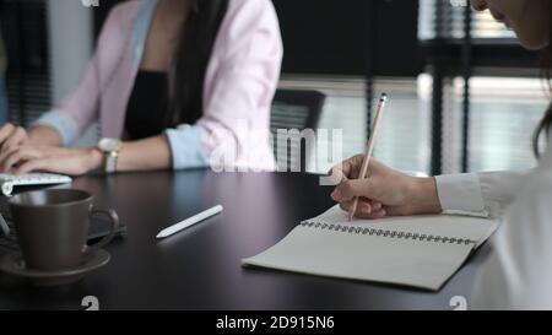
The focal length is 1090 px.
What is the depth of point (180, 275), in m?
1.244
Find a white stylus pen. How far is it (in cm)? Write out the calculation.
Location: (189, 222)
Endpoints: (156, 237), (221, 207)
Size in the image = √((221 - 156)² + (237 - 207)²) = 72 px
Actual size ≈ 9.4 cm
Depth = focal length × actual size / size in the image = 1090 × 9.4 / 72 = 142.3 cm
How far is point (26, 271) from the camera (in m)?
1.208
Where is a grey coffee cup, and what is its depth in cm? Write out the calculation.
Location: (57, 227)
Endpoints: (15, 227), (118, 227)
Size in the image = 118 - 15 = 103 px
Actual size ≈ 11.4 cm
Depth = focal length × actual size / size in the image = 1090 × 11.4 / 103 = 120.6 cm
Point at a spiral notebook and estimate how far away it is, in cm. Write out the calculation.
Location: (378, 248)
Endpoints: (243, 260), (496, 228)
Size in the image = √((496 - 243)² + (260 - 228)²) = 255 px
Actual size ≈ 30.7 cm
Depth = focal length × actual size / size in the image = 1090 × 30.7 / 255 = 131.2 cm
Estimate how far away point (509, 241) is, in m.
1.001
